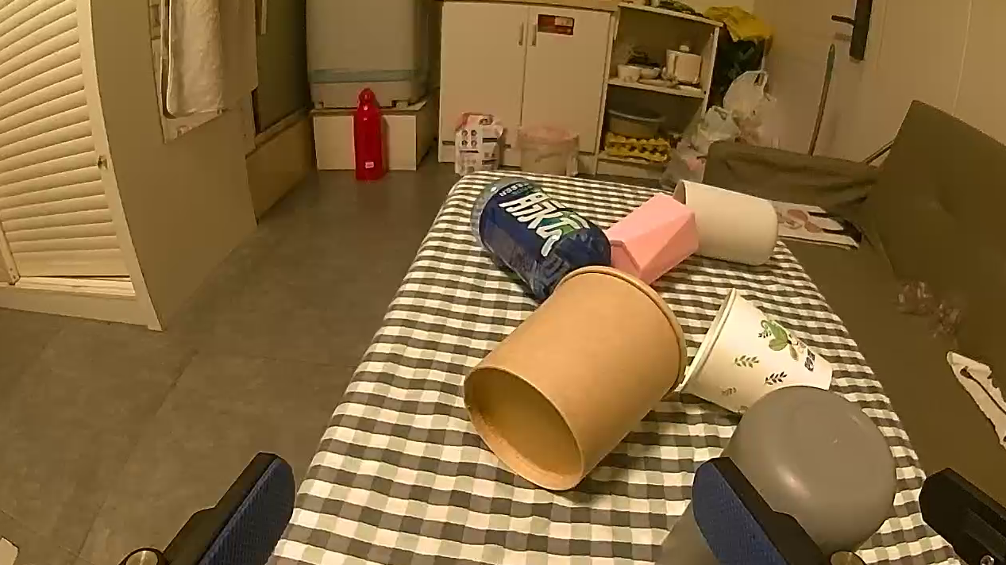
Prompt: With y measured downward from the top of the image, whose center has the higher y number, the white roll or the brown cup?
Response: The brown cup

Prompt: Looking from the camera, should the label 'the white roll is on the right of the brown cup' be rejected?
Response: No

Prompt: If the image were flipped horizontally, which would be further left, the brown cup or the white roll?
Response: The white roll

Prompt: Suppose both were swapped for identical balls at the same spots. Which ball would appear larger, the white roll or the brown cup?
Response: The brown cup

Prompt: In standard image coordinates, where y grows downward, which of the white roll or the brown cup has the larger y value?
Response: The brown cup

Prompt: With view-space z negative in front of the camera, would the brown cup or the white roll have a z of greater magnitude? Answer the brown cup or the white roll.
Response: The white roll

